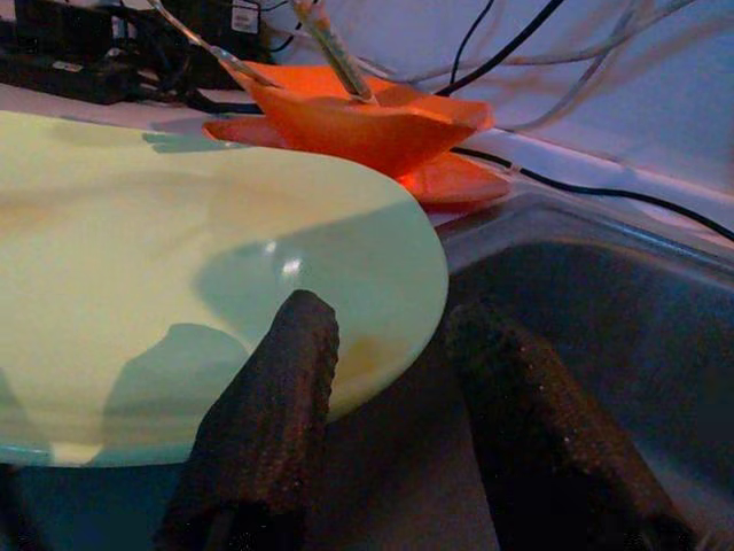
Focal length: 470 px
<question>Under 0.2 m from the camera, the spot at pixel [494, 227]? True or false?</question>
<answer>False.</answer>
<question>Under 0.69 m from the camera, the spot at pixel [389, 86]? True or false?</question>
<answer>True.</answer>
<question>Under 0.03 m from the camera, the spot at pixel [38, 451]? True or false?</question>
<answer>False.</answer>
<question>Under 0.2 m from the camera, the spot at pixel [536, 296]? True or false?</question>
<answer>False.</answer>
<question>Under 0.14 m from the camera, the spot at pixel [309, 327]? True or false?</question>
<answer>True.</answer>
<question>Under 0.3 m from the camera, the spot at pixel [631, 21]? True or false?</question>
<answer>False.</answer>
